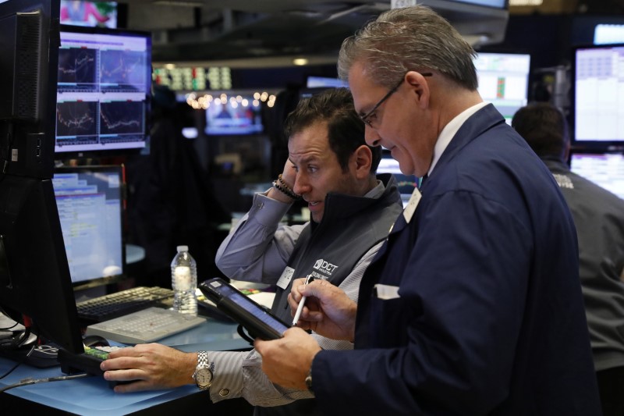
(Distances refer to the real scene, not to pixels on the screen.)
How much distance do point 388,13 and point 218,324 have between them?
125cm

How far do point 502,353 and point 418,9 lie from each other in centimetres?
66

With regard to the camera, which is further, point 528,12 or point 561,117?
point 528,12

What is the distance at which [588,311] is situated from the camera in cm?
242

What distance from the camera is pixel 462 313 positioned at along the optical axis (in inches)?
41.9

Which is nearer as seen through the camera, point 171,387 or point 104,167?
point 171,387

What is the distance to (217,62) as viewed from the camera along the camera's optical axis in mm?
8219

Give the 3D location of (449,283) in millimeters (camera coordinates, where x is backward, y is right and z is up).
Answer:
(-1078, 208, -114)

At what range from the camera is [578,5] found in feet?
30.4

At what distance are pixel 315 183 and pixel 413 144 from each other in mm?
706

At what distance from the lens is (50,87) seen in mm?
1497

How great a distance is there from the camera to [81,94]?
7.79 feet

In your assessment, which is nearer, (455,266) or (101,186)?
(455,266)

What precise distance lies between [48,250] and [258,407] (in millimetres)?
722

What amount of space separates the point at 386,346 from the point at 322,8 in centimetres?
276

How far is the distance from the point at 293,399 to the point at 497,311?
81cm

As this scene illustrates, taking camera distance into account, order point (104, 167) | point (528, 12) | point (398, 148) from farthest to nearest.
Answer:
point (528, 12)
point (104, 167)
point (398, 148)

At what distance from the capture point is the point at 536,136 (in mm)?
2818

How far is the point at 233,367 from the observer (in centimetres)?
177

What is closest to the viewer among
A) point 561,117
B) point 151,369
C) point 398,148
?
point 398,148

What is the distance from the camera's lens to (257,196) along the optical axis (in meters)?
2.35

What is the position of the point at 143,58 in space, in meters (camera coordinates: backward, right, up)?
(-2.56, -0.61, 0.54)

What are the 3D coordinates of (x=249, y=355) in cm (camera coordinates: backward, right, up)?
(-179, -16, -37)
